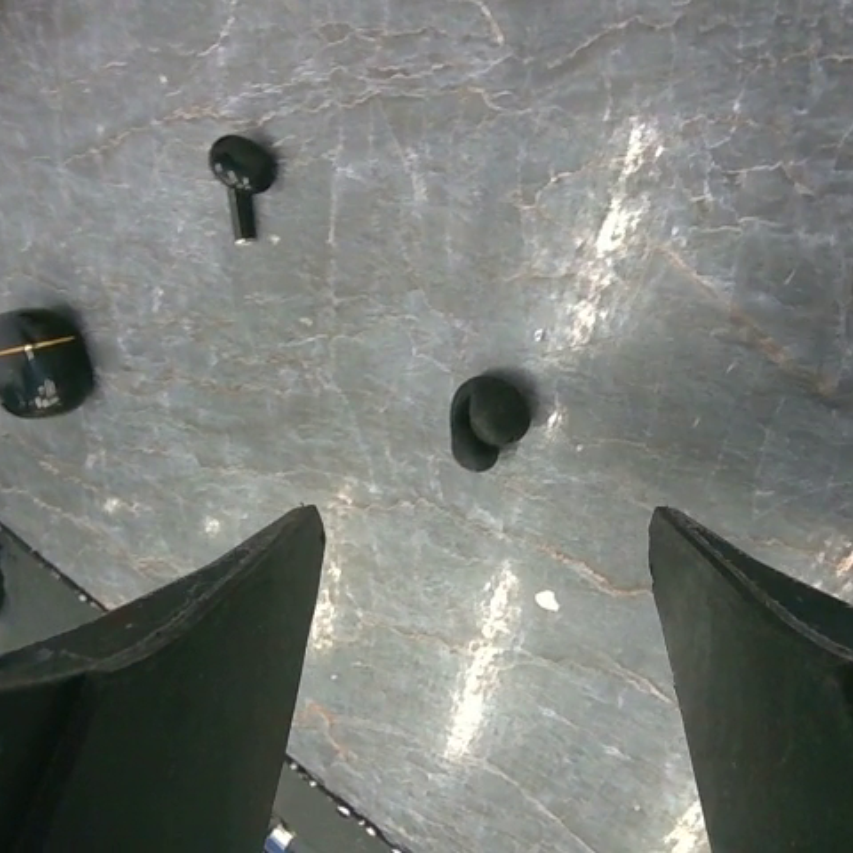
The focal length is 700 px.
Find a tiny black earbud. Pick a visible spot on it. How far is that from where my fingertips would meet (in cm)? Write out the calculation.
Where the fingertips would meet: at (485, 525), depth ≈ 14.9 cm
Tiny black earbud: at (242, 164), depth ≈ 19.7 cm
Forward = object depth - fingertip depth = 19.7 - 14.9 = 4.8 cm
Right of the fingertips ≈ -7.0 cm
Down from the fingertips ≈ -9.6 cm
Total distance = √(forward² + right² + down²) = √(4.8² + (-7.0)² + (-9.6)²) = 12.8 cm
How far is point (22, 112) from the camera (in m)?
0.26
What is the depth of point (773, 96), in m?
0.14
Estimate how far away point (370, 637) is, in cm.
24.8
